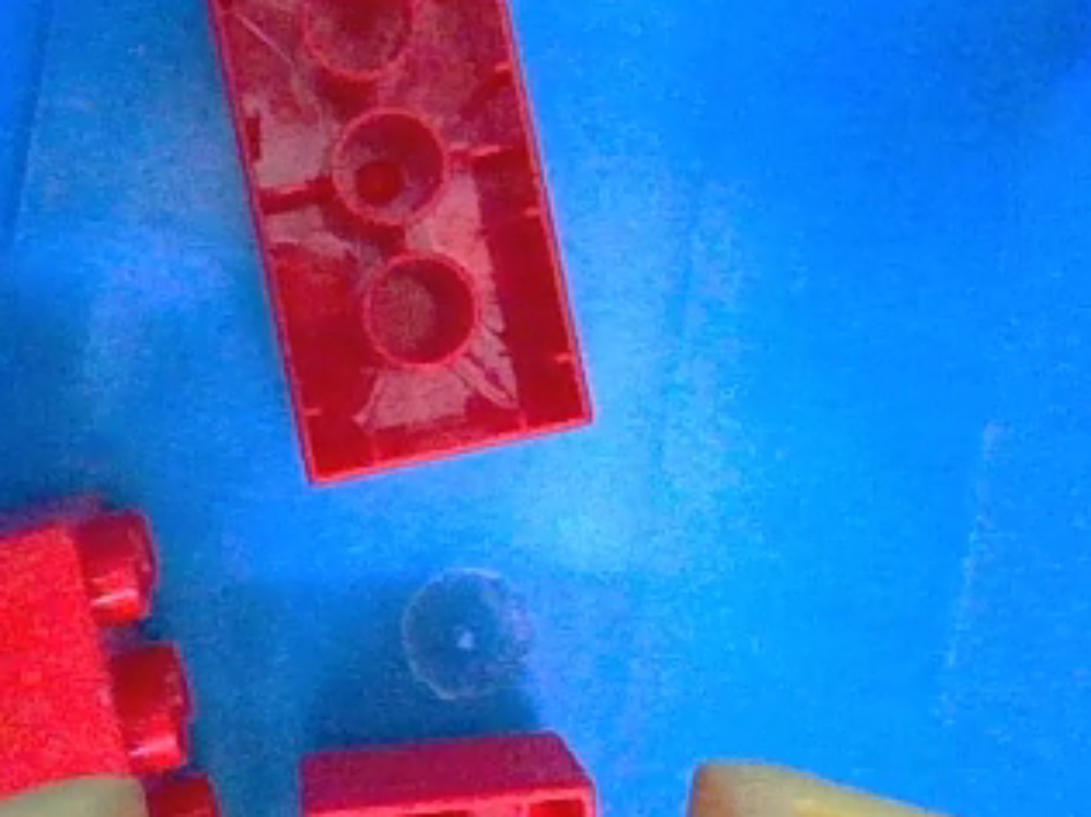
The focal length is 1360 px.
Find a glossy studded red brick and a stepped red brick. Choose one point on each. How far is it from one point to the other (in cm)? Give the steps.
Glossy studded red brick: pixel (358, 8), depth ≈ 14.8 cm
Stepped red brick: pixel (36, 683), depth ≈ 13.1 cm
Difference in the image plane ≈ 7.6 cm
Depth difference = 14.8 - 13.1 = 1.7 cm
Total distance = sqrt(difference in the image plane^2 + depth difference^2) = sqrt(7.6^2 + 1.7^2) = 7.8 cm
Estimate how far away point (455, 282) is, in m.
0.145
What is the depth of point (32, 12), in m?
0.152
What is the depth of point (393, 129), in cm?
14.5
